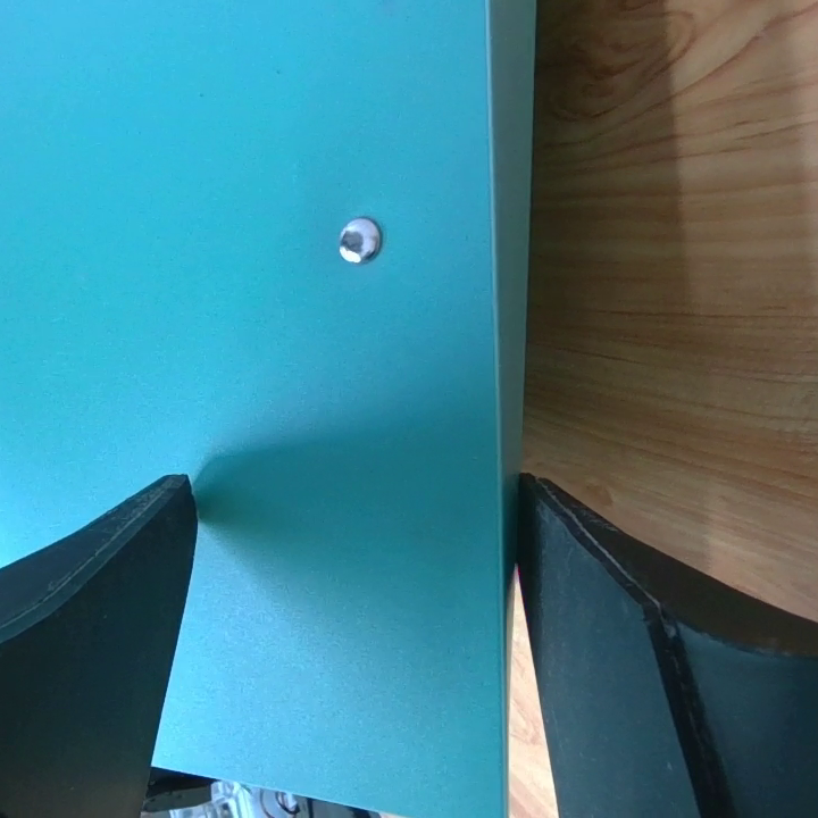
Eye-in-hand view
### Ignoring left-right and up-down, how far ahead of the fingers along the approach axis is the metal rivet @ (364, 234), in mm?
20 mm

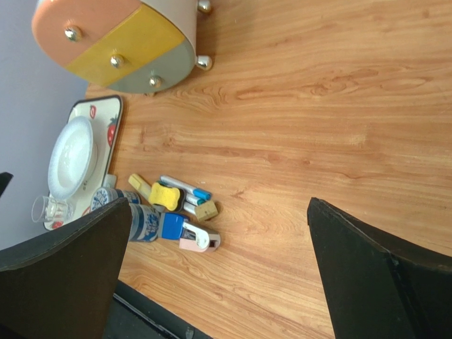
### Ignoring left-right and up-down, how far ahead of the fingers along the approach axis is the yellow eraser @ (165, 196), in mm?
200 mm

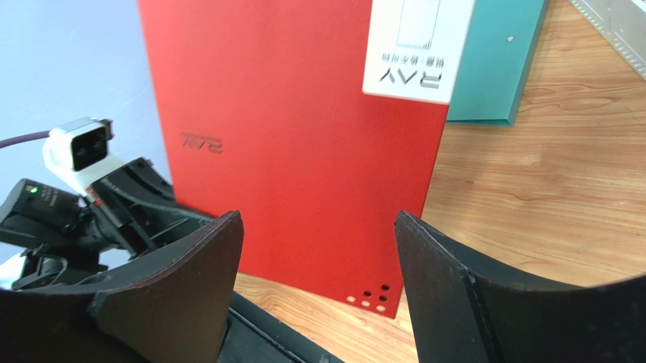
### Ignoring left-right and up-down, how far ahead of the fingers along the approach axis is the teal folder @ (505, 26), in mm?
329 mm

